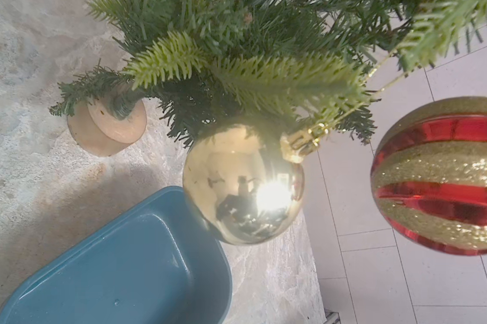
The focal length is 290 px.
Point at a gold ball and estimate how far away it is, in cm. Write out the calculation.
Location: (241, 180)
Edges: (210, 132), (277, 235)
Apparent size = sqrt((277 - 210)**2 + (235 - 132)**2) = 123 px
Real size ~ 5.2 cm
Depth = focal length * real size / apparent size = 290 * 5.2 / 123 = 12.3 cm
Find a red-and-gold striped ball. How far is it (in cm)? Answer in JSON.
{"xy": [469, 175], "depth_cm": 14.3}
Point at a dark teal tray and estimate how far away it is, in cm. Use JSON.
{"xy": [134, 292], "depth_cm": 33.6}
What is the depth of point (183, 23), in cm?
15.1
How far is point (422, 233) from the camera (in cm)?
17.0
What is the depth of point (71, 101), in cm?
28.7
